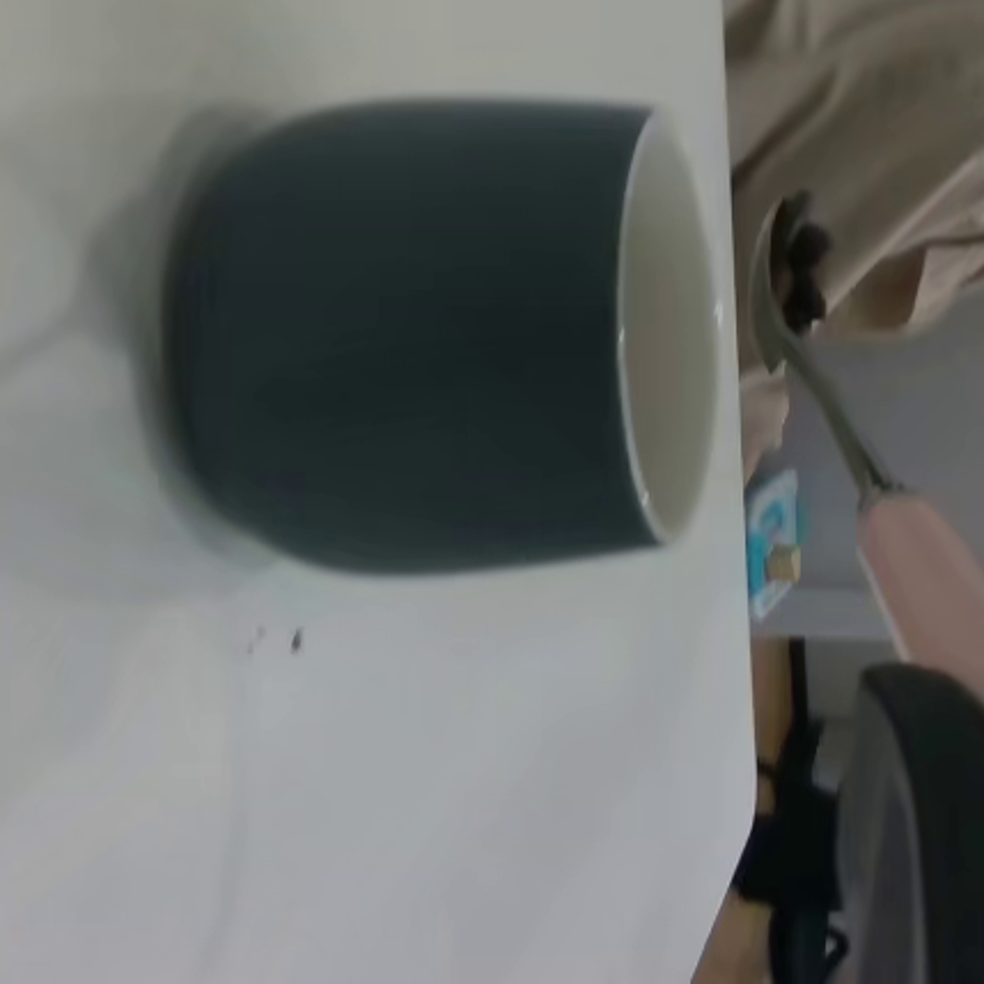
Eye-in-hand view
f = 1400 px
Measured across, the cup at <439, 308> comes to 12 cm.
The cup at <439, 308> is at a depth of 24 cm.
